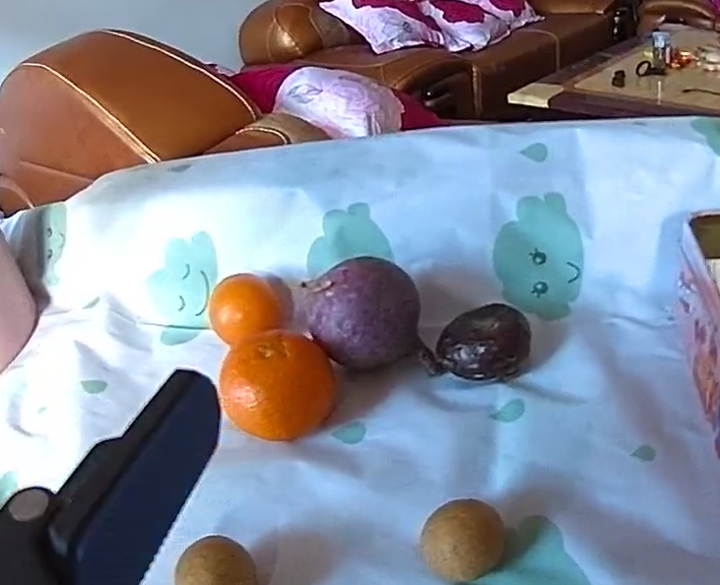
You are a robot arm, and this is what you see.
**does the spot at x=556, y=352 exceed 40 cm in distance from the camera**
No.

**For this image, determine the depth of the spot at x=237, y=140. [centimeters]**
108.7 cm.

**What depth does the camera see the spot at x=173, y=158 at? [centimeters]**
104.1 cm.

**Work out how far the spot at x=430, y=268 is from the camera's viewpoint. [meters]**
0.287 m.

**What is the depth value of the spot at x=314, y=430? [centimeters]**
23.7 cm.

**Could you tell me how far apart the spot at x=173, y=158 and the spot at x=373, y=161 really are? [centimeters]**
82.8 cm.

